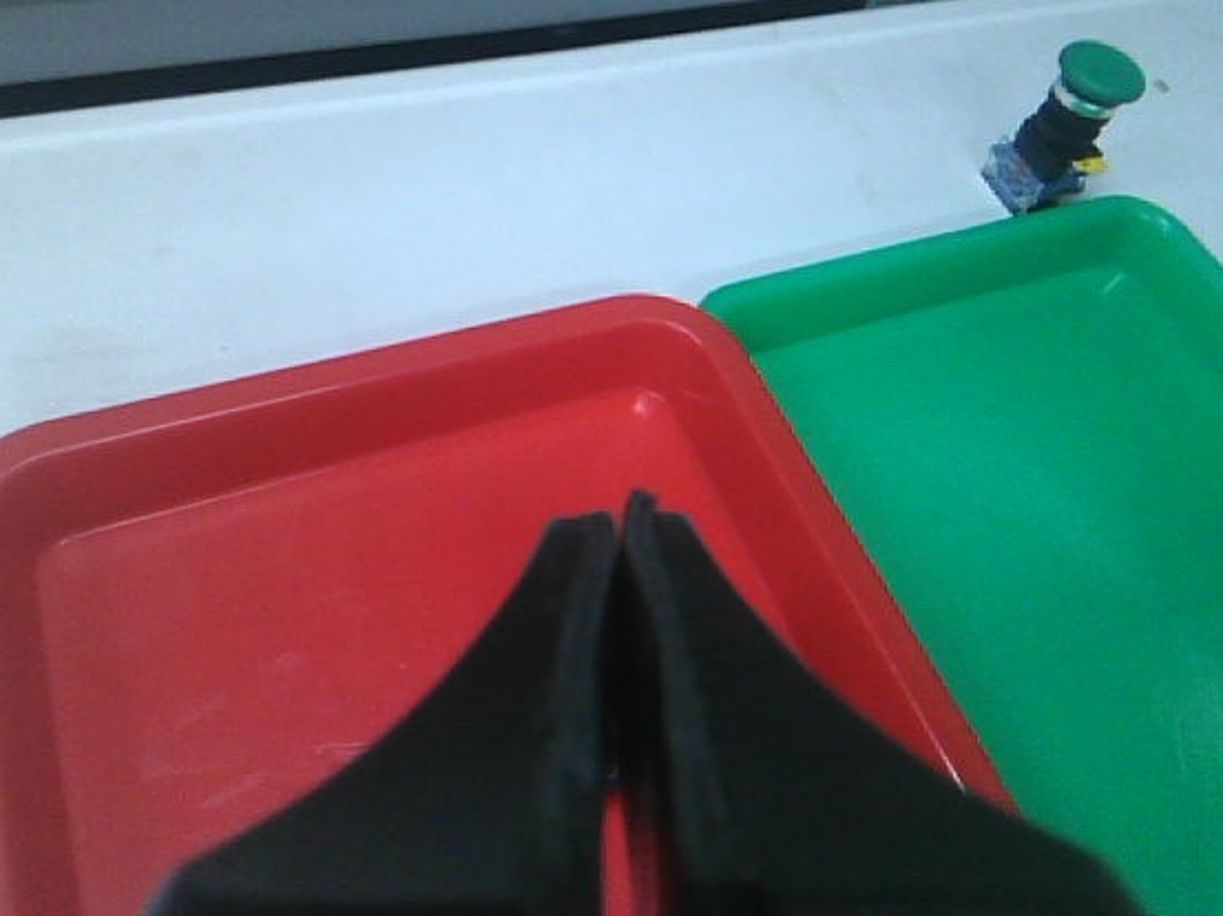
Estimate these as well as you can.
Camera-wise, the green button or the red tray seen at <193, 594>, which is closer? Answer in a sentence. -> Pretty sure it's the red tray.
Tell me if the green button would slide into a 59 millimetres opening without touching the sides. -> yes
